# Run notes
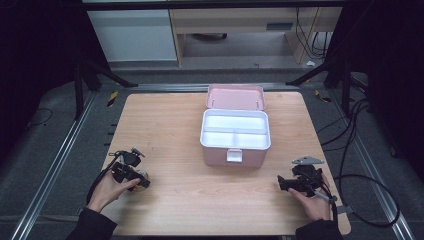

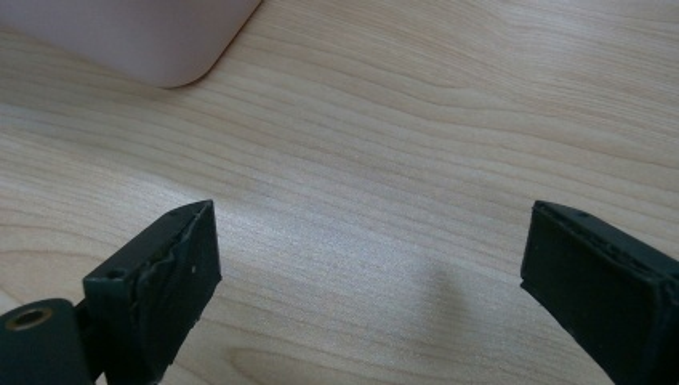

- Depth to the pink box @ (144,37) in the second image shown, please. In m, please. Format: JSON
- {"result_m": 0.117}
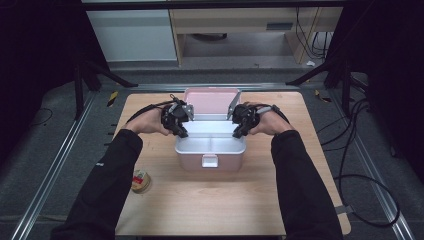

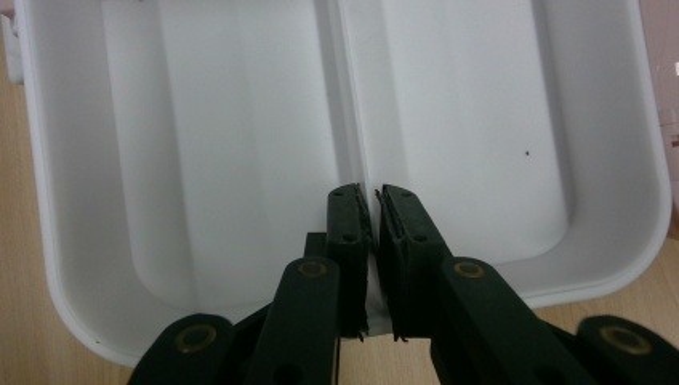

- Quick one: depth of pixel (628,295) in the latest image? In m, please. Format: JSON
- {"result_m": 0.225}
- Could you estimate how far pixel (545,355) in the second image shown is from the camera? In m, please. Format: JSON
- {"result_m": 0.115}
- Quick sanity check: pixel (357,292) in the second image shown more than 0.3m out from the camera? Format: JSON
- {"result": false}
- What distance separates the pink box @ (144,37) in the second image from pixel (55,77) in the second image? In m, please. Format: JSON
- {"result_m": 0.059}
